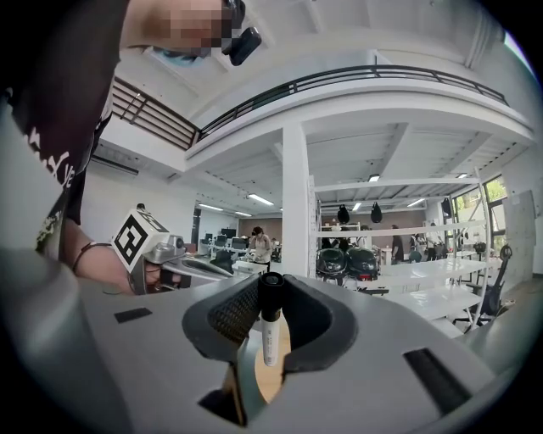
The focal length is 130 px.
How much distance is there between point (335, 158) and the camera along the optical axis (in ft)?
7.113

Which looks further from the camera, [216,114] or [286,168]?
[216,114]

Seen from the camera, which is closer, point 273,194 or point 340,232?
point 340,232

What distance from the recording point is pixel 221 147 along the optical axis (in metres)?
1.825

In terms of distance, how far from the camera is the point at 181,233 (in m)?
3.573

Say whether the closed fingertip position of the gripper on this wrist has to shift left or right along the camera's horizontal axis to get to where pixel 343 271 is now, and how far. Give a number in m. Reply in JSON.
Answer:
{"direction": "right", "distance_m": 0.617}

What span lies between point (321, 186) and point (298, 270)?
78.1cm

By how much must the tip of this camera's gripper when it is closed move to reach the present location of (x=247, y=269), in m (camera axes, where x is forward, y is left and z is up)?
(2.076, 0.449, -0.905)

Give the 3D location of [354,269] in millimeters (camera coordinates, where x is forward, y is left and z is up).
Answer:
(960, -707, -472)

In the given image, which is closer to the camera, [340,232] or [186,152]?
[340,232]

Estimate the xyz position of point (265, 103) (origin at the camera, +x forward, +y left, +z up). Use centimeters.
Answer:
(181.7, 13.3, 195.3)

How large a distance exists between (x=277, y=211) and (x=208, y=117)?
4114 millimetres

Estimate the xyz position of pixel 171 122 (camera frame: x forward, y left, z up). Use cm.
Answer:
(207.0, 228.5, 211.7)

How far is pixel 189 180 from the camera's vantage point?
10.906ft

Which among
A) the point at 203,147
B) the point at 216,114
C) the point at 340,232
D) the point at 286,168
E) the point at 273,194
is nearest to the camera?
the point at 340,232

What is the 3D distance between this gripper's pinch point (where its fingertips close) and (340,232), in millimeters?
1067

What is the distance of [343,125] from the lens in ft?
3.771

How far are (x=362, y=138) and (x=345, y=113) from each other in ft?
2.842

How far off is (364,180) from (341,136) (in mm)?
1829

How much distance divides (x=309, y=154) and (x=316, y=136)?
17.96 inches

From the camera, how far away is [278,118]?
136.1 centimetres

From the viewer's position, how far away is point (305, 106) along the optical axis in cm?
120.5

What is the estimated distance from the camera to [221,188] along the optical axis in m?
3.661

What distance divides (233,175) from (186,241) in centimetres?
266.1

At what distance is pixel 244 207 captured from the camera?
18.057ft

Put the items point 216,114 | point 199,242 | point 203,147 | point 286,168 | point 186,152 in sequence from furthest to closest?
point 199,242
point 216,114
point 186,152
point 203,147
point 286,168

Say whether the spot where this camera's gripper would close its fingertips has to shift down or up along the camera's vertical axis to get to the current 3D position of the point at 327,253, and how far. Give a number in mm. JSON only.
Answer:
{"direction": "down", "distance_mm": 308}
